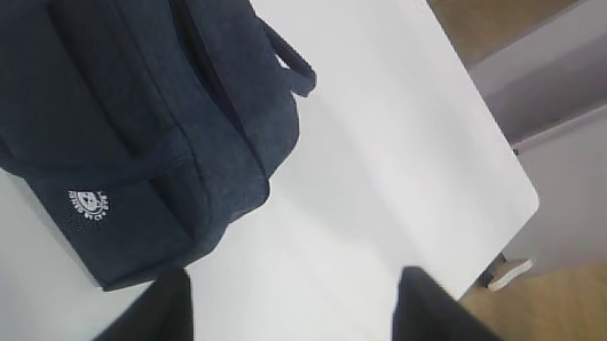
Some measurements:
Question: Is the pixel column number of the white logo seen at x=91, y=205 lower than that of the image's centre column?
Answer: yes

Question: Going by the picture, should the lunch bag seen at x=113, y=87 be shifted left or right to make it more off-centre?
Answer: left

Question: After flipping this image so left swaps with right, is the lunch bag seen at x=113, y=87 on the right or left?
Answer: right

